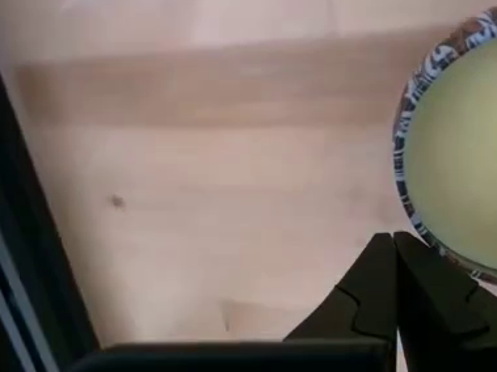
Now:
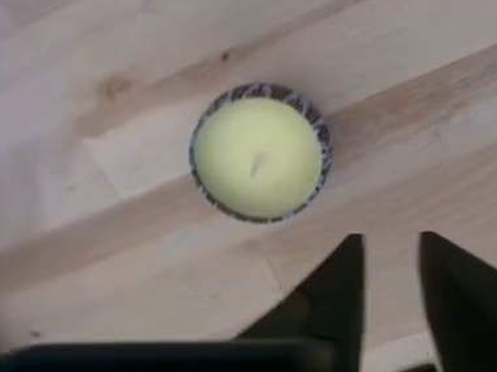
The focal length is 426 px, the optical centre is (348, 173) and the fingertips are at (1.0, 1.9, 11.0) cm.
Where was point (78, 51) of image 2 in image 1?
out of view
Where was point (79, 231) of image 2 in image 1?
[237, 66]
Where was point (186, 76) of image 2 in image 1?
out of view
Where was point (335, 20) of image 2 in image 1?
out of view
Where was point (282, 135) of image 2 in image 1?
out of view
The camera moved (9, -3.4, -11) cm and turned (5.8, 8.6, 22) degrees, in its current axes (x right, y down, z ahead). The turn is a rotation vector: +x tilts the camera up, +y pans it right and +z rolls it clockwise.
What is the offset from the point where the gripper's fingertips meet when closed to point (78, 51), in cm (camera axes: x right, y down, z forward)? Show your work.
Match in image 1: out of view, so can't triangulate
Depth by eye ≈ 20.5 cm
Right of the camera ≈ -13.2 cm
Down from the camera ≈ -5.9 cm
Offset = (right, down, depth) - fingertips = (-13.2, -5.9, 20.5) - (1.0, 1.9, 11.0) = (-14.2, -7.8, 9.5) cm
Is that point where the fingertips would close? no
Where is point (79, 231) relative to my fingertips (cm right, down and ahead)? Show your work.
Match in image 1: (237, 66)
Lens distortion: small
Without the rotation = (237, 66) rotated by (-5.8, -8.6, -22) degrees = (143, 169)
Shift in x = 143 - 79 = 64 px
Pixels from centre = 143 - 348 = -205 px
Depth = (focal length * move right - pixels from centre * move ahead) / shift = (426 * 9 - (-205) * (-11)) / 64 = (3834 - 2255) / 64 = 1579 / 64 = 24.7 cm
Right of the camera = (x - centre x) * depth / focal length = (79 - 348) * 24.7 / 426 = -15.6 cm
Down from the camera = (y - centre y) * depth / focal length = (231 - 173) * 24.7 / 426 = 3.4 cm
Offset = (right, down, depth) - fingertips = (-15.6, 3.4, 24.7) - (1.0, 1.9, 11.0) = (-16.6, 1.5, 13.7) cm
Is that point where the fingertips would close? no
